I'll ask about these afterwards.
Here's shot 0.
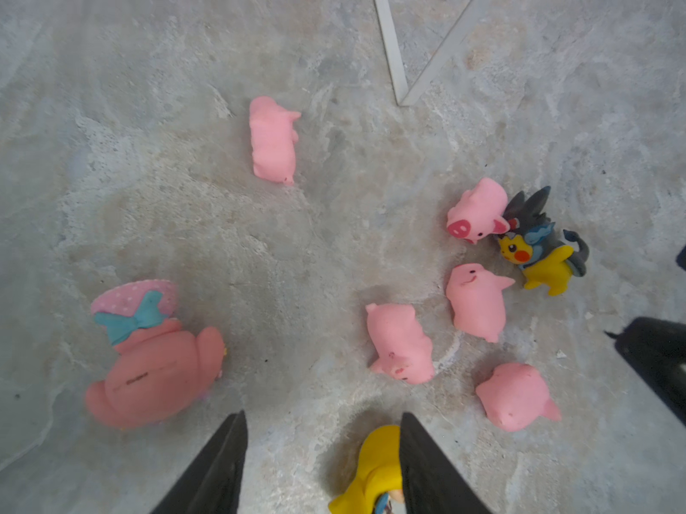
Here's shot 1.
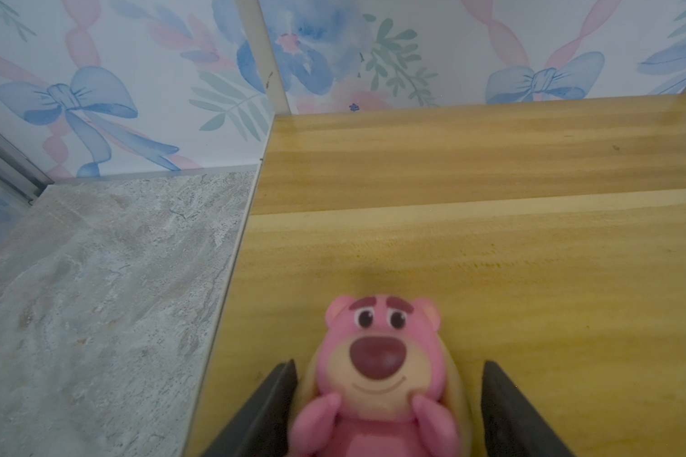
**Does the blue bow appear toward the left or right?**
right

